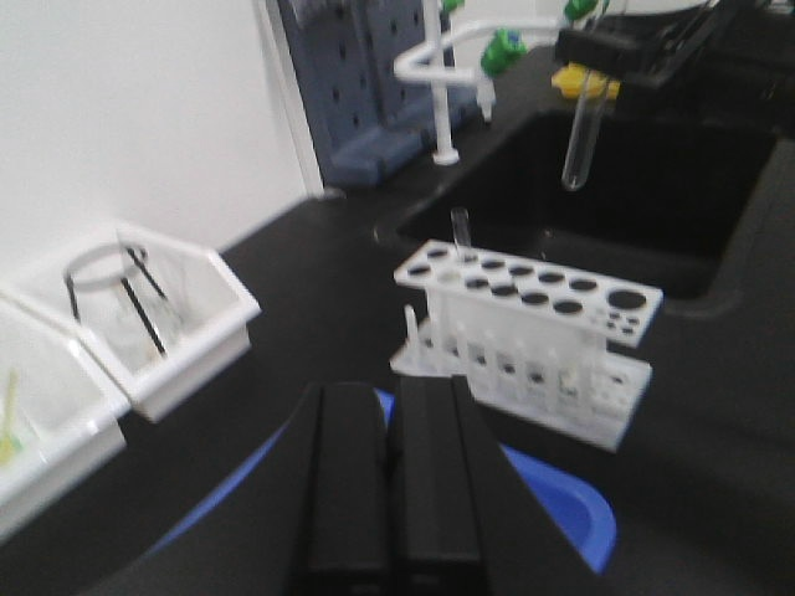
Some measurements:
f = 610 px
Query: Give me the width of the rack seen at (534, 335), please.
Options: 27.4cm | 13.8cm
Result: 13.8cm
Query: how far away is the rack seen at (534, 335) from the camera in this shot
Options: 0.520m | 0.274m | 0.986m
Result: 0.520m
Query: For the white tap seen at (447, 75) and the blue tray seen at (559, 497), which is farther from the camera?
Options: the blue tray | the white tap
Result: the white tap
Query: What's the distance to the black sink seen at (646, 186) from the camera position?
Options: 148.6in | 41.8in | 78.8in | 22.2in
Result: 41.8in
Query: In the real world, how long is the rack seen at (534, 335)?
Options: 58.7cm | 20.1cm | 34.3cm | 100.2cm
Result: 20.1cm
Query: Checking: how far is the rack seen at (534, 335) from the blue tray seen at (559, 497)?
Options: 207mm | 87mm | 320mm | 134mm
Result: 134mm
